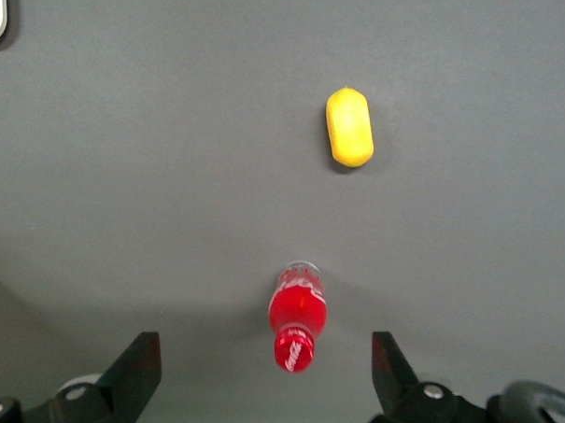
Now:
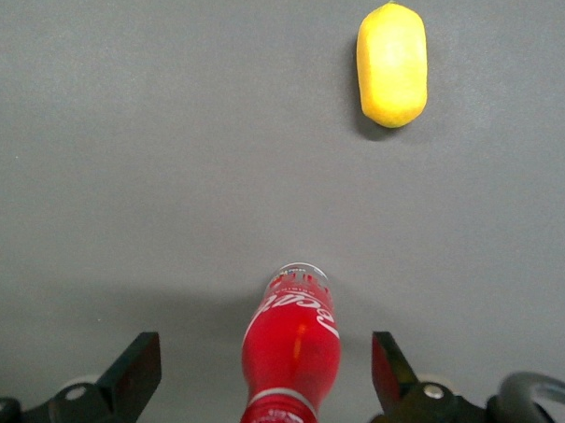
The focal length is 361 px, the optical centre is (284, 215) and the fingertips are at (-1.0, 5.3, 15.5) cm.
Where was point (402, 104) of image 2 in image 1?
[358, 152]
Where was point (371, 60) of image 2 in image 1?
[334, 126]
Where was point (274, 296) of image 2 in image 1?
[284, 282]
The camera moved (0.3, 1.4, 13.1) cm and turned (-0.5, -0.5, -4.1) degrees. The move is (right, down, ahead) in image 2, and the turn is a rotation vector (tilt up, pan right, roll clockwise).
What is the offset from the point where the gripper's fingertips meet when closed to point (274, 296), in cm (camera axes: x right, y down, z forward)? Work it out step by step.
Match in image 1: (284, 282)
Lens distortion: small
Corrected for the turn = (284, 282) rotated by (0.5, 0.5, 4.1) degrees = (282, 279)
Disparity in y = 279 − 296 = -17 px
Pixels from centre = 279 − 215 = 64 px
Depth = (focal length × move down − pixels from centre × move ahead) / disparity = (361 × 1.4 − 64 × 13.1) / (-17) = (505.4 − 838.4) / (-17) = -333 / (-17) = 19.6 cm
Right of the camera = (x − centre x) × depth / focal length = (274 − 284) × 19.6 / 361 = -0.5 cm
Down from the camera = (y − centre y) × depth / focal length = (296 − 215) × 19.6 / 361 = 4.4 cm
Offset = (right, down, depth) − fingertips = (-0.5, 4.4, 19.6) − (-1.0, 5.3, 15.5) = (0.5, -0.9, 4.1) cm
Between the fingers? no
